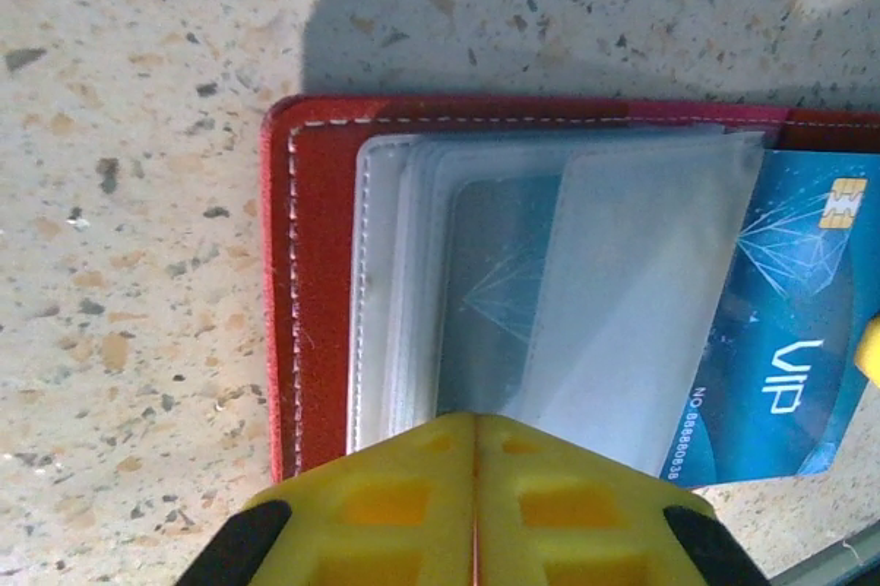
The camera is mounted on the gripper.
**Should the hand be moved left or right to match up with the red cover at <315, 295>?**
My answer: left.

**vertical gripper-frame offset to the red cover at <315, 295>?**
A correction of 1.1 inches up.

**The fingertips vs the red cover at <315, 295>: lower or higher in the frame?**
In the frame, the fingertips appear lower than the red cover at <315, 295>.

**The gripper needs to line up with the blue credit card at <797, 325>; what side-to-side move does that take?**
Roughly 2.8 inches to the right.

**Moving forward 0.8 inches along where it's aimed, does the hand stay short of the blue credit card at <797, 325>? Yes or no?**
yes

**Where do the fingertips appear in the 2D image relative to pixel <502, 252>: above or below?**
In the 2D image, the fingertips are below pixel <502, 252>.

